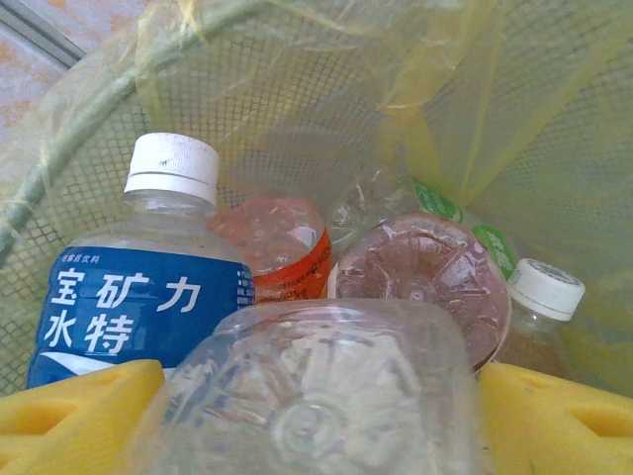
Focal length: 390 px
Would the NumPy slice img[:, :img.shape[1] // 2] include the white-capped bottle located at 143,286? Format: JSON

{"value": "yes"}

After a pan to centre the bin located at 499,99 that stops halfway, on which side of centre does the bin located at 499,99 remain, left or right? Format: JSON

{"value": "right"}

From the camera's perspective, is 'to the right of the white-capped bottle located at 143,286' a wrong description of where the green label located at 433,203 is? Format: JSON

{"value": "no"}

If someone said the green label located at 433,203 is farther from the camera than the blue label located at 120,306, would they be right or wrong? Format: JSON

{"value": "right"}

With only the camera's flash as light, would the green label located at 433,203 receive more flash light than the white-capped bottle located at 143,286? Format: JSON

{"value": "no"}

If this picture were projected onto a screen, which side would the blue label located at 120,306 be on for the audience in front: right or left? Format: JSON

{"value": "left"}

